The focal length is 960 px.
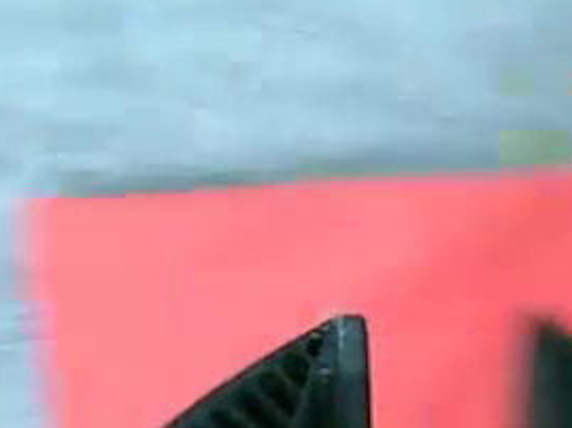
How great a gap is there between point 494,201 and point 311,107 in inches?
2.03

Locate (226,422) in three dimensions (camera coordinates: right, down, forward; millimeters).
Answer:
(-7, 24, 112)

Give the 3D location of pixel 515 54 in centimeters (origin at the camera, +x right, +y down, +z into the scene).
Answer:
(5.9, -4.1, 24.5)

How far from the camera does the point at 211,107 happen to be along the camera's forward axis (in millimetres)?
243

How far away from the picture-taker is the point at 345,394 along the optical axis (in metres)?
0.12

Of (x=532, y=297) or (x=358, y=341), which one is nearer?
(x=358, y=341)

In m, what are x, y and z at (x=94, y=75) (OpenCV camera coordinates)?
(-0.046, -0.034, 0.242)

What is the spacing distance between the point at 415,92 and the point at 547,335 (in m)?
0.12

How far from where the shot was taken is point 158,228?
239mm

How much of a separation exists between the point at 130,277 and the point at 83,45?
57 millimetres

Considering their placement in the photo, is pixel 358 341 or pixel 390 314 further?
pixel 390 314

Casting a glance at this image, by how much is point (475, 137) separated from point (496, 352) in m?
0.06

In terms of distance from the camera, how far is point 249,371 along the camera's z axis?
0.396 feet

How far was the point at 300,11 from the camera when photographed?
0.24 m

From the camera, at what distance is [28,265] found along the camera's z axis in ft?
0.79

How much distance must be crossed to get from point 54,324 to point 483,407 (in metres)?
0.10

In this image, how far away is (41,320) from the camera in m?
0.24

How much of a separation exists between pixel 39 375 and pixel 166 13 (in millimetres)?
92

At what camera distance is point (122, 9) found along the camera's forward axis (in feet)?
0.79

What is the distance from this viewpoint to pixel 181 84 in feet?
0.80

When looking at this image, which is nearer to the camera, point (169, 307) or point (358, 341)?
point (358, 341)
